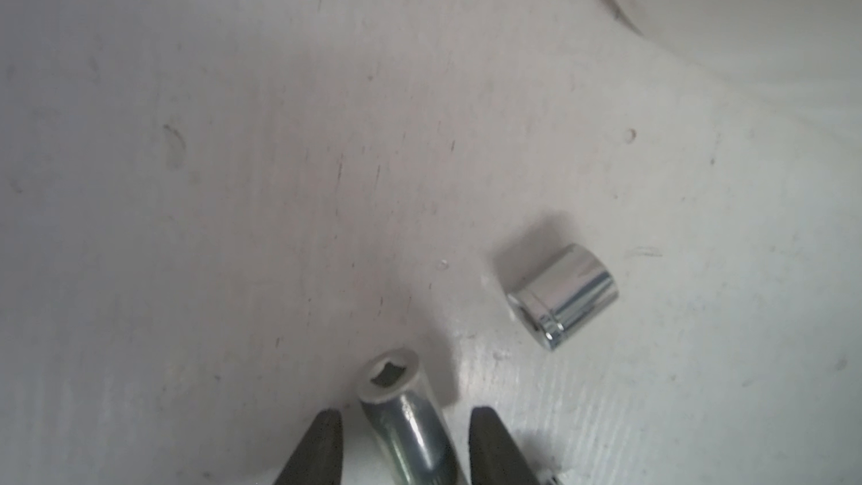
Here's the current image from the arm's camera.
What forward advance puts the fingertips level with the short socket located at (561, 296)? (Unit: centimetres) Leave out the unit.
1.4
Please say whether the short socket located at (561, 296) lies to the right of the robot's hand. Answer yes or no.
yes
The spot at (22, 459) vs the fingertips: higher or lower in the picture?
lower
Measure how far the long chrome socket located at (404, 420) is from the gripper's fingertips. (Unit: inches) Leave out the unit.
0.3
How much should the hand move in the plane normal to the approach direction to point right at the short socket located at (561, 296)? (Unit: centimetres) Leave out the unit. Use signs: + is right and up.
(4.6, 2.2)
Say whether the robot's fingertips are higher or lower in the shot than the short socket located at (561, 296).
lower
